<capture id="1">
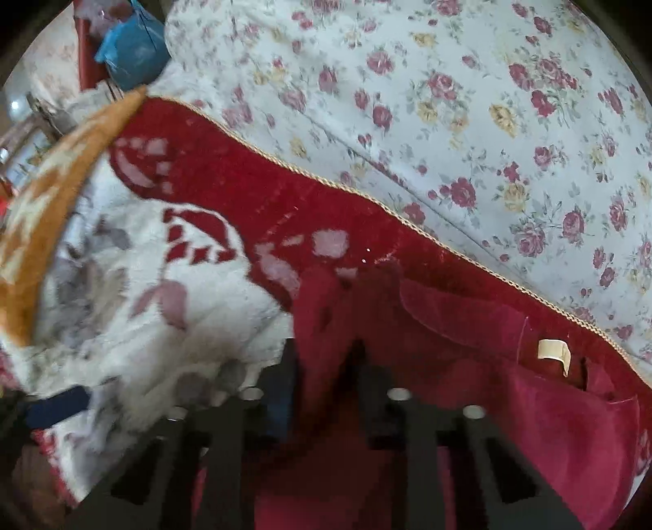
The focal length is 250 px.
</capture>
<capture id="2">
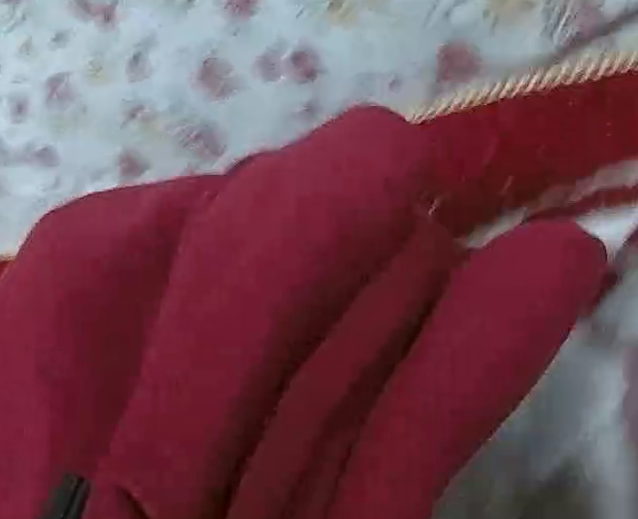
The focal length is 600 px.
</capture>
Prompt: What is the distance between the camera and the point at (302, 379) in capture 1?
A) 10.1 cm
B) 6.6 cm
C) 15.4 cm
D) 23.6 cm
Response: A)

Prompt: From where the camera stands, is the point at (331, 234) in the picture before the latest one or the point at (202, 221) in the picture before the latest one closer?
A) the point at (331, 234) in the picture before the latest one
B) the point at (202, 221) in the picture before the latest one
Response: A)

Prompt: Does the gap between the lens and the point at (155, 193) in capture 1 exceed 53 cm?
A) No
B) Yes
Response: A)

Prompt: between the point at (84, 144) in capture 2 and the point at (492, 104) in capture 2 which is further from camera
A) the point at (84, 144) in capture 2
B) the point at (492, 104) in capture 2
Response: A)

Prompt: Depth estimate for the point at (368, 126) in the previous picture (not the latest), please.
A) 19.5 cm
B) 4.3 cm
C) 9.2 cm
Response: A)

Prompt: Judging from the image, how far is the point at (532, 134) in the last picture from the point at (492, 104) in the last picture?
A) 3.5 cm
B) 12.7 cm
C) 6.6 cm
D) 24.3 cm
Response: A)

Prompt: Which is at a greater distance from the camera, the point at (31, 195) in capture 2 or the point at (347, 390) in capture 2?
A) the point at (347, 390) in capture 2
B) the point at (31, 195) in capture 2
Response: B)

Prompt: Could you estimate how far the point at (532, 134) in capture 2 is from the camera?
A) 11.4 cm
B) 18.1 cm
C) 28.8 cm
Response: C)

